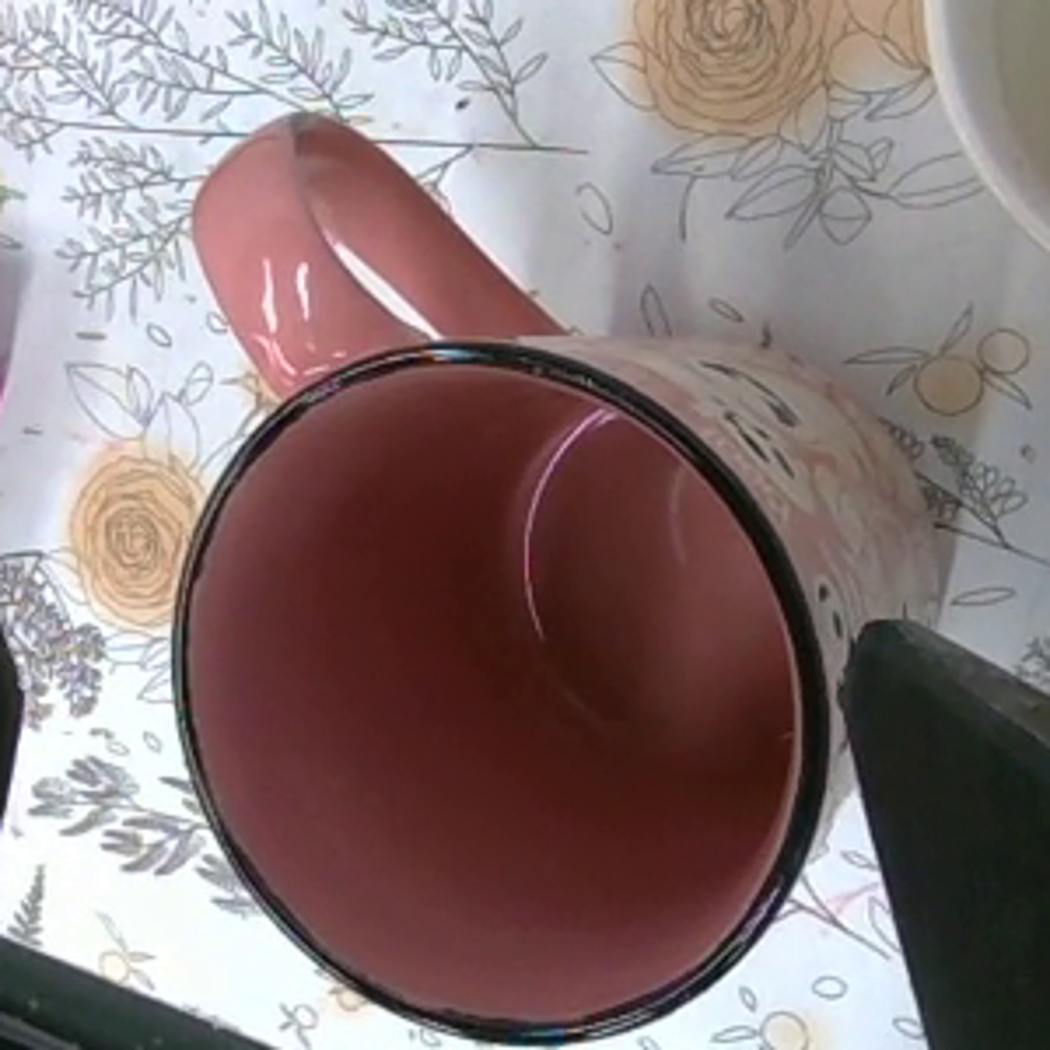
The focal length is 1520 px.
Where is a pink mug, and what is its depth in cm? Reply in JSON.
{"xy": [551, 554], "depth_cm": 29.1}
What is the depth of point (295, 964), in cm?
34.0
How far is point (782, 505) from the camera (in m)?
0.176
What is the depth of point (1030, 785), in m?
0.104
